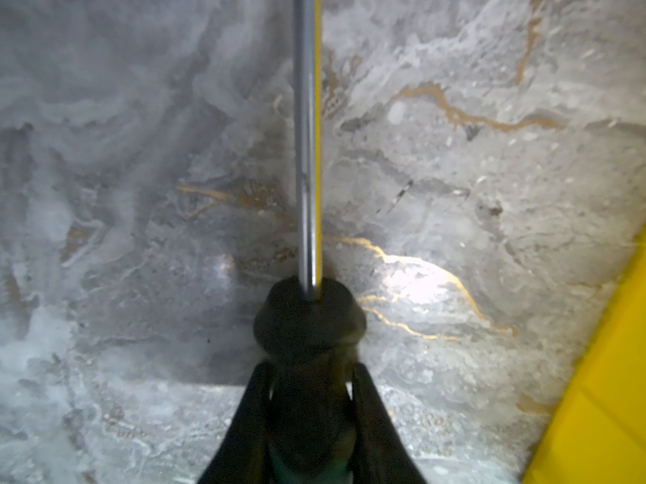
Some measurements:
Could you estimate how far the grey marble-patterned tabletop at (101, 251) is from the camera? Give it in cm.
~7.9 centimetres

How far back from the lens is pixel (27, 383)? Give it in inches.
~3.8 inches

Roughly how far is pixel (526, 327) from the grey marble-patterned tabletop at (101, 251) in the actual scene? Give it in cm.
~13.8 centimetres

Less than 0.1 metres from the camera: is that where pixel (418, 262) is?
yes

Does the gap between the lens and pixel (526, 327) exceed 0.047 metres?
yes

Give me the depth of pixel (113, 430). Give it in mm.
~105 millimetres

